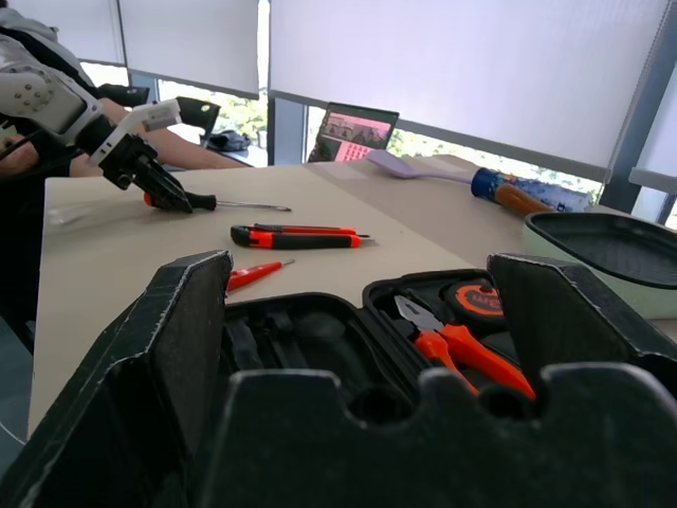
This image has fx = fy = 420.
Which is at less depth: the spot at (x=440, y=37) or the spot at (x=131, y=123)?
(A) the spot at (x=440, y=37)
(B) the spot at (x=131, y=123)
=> B
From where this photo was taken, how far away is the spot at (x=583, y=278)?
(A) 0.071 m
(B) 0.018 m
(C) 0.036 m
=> A
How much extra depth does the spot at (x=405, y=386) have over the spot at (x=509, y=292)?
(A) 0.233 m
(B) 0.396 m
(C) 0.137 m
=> C
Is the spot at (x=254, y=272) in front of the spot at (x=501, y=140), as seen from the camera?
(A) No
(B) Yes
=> B
